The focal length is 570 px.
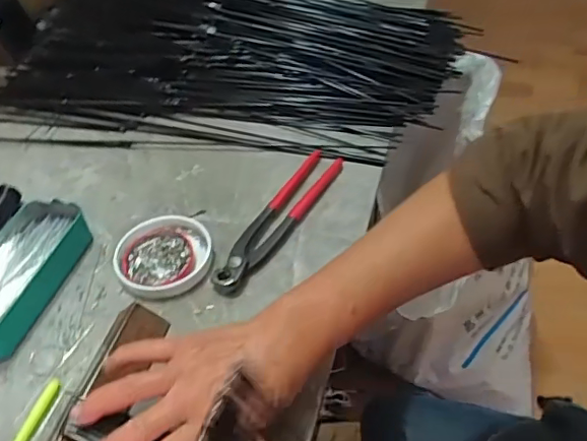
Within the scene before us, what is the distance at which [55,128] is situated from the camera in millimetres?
706

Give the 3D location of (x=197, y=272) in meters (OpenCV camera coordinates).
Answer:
(-0.087, 0.047, 0.520)

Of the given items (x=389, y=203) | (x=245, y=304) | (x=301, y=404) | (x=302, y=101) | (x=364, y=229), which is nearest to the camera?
(x=301, y=404)

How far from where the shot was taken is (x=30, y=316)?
1.675 ft

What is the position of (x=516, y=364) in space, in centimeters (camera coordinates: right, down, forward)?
(48.6, 31.3, 125.1)

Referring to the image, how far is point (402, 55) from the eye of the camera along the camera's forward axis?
0.711 metres

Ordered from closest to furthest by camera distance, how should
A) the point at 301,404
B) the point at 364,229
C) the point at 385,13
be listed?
the point at 301,404
the point at 364,229
the point at 385,13

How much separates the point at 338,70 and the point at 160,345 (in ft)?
1.419

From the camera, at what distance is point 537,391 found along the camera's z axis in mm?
1312

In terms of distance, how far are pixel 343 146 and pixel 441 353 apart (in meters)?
0.739

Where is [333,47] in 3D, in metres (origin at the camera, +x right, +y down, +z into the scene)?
(0.050, -0.217, 0.718)

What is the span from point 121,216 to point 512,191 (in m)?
0.391

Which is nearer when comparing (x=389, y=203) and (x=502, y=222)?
(x=502, y=222)

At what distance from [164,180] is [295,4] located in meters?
0.320

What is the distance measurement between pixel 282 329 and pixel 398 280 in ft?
0.289

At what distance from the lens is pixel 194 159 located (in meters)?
0.656

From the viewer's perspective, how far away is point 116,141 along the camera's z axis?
26.90 inches

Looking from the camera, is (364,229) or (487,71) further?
(487,71)

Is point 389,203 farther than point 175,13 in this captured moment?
Yes

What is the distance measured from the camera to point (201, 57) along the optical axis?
0.735m

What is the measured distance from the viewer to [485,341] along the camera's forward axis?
4.026 ft

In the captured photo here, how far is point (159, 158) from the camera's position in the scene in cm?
65.5

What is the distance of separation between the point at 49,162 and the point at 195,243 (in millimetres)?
242
